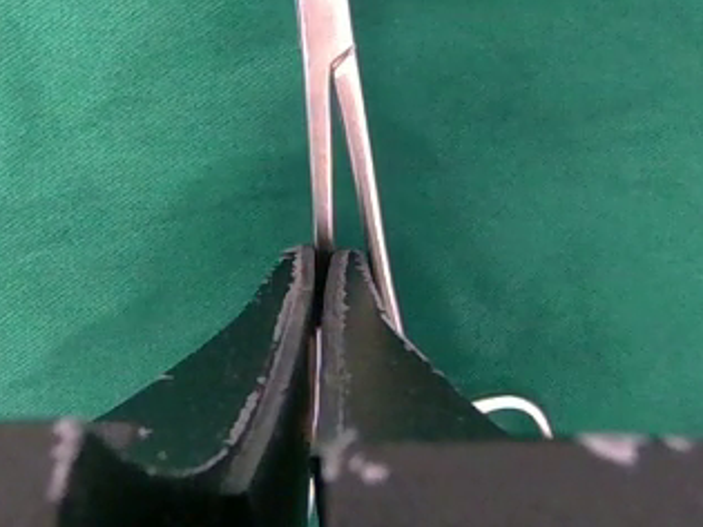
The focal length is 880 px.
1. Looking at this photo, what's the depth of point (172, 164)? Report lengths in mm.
149mm
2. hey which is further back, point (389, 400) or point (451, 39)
point (451, 39)
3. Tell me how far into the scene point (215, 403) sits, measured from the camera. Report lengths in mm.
84mm
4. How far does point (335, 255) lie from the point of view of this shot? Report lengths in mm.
139mm
